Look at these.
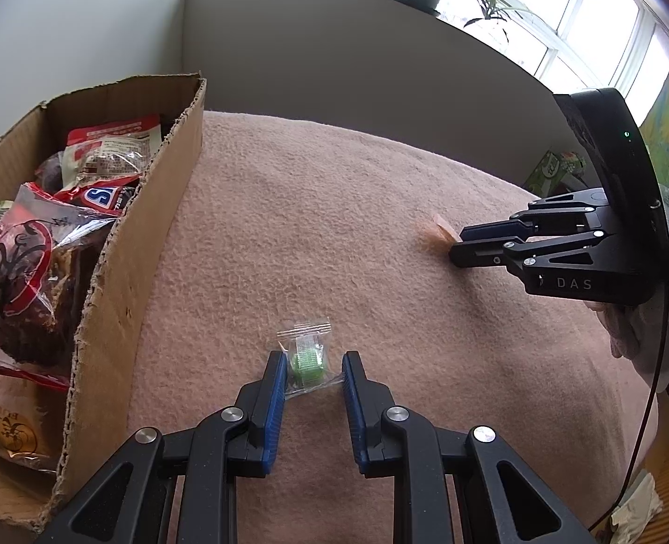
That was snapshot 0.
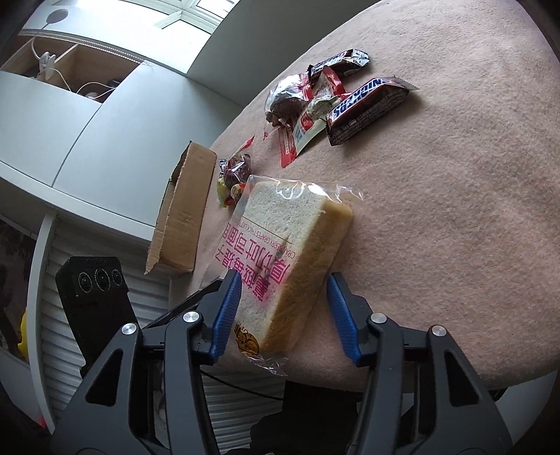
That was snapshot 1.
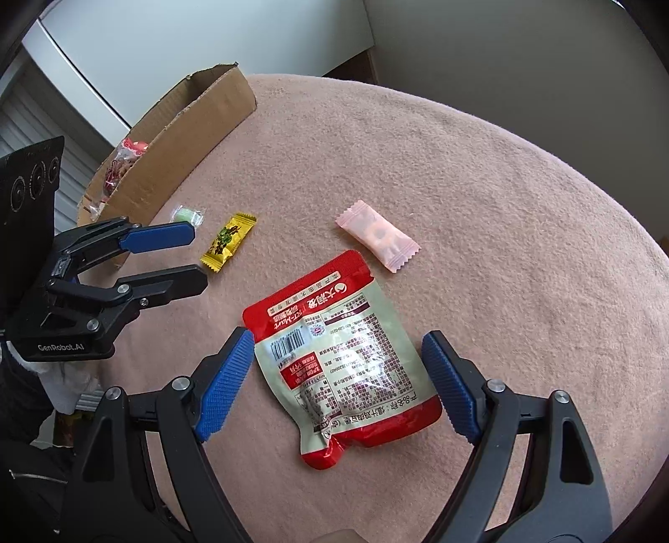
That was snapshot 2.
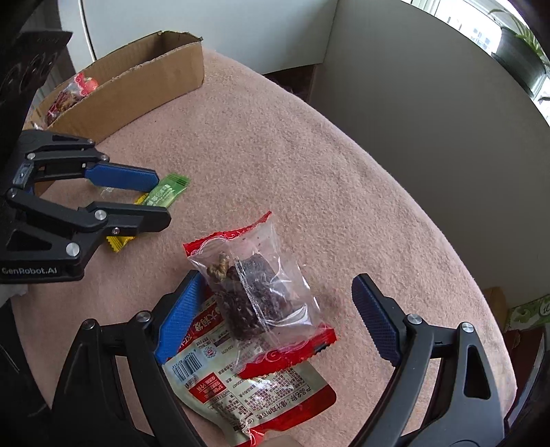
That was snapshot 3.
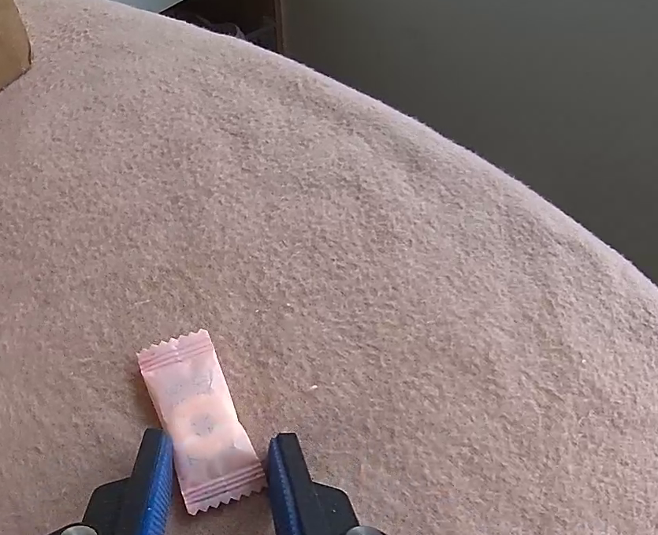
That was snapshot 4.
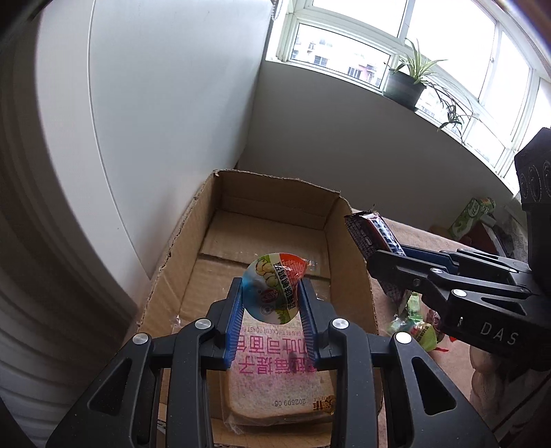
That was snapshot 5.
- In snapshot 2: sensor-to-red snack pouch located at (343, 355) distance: 11.9cm.
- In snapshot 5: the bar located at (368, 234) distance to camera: 13.1cm.
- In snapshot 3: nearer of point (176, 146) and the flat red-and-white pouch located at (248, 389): The flat red-and-white pouch located at (248, 389).
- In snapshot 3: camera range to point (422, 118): 41.8cm.
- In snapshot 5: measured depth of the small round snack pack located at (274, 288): 11.1cm.
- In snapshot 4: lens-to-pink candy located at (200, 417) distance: 12.1cm.
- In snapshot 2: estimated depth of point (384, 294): 13.0cm.
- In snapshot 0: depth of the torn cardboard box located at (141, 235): 9.4cm.
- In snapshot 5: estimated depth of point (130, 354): 5.3cm.
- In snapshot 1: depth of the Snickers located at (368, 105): 12.4cm.
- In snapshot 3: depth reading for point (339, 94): 59.2cm.
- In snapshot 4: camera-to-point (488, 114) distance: 63.2cm.
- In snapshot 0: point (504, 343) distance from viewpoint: 16.7cm.
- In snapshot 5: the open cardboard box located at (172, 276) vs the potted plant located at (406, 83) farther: The potted plant.
